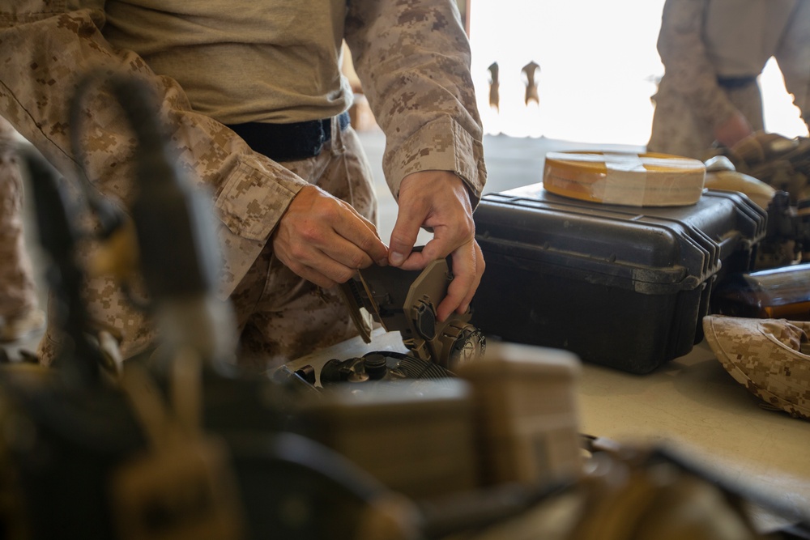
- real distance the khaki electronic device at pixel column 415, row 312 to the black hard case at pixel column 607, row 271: 0.289 meters.
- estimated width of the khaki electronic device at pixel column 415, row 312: 0.107 meters.
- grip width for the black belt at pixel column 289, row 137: 0.047 meters.
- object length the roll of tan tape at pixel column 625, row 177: 0.225 meters.
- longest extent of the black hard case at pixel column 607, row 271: 0.362 meters.
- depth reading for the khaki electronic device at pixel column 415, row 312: 1.052 meters.
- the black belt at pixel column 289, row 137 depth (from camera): 1.205 meters.
